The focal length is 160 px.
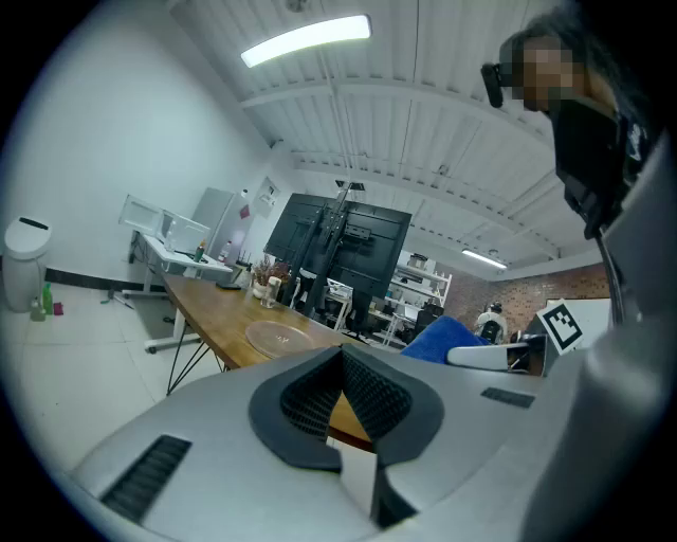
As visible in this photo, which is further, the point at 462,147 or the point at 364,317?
the point at 364,317

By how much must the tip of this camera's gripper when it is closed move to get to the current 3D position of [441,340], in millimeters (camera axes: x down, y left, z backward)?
(37, -121, -68)

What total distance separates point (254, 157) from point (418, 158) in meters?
2.449

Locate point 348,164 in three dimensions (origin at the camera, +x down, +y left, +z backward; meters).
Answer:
(-1.836, -0.110, -2.458)

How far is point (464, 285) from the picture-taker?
12.707ft

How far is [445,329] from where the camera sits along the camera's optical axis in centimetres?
18.9

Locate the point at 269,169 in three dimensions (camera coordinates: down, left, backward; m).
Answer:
(-1.696, 1.222, -2.281)

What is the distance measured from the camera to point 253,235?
2.409 meters

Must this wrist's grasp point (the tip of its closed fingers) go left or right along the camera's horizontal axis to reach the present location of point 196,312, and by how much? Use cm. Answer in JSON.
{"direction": "left", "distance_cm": 49.2}

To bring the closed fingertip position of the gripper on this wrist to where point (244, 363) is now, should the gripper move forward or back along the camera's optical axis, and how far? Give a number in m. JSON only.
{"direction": "forward", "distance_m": 0.214}

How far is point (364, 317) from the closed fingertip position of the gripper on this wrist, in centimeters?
253.6

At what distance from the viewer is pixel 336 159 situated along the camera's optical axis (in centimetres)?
247.8

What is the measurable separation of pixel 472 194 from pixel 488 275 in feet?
9.175

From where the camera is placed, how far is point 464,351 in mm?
146

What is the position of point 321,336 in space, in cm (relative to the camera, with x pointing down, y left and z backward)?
(30.5, 9.8, -71.1)

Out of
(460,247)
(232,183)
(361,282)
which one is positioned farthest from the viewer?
(460,247)

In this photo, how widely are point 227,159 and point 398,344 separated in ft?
14.763

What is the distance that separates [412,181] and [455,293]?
330.1 cm

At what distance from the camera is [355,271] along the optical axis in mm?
1162

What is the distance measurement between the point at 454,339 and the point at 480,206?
10.660 feet

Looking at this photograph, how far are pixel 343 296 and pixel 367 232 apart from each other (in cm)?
190.2

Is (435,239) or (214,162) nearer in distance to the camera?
(214,162)

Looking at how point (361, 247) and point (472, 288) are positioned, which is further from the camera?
point (472, 288)

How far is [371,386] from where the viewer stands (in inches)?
2.99

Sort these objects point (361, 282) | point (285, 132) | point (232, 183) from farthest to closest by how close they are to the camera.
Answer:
point (285, 132) → point (232, 183) → point (361, 282)

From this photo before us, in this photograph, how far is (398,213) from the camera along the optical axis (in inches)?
47.16

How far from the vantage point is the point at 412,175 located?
2252 millimetres
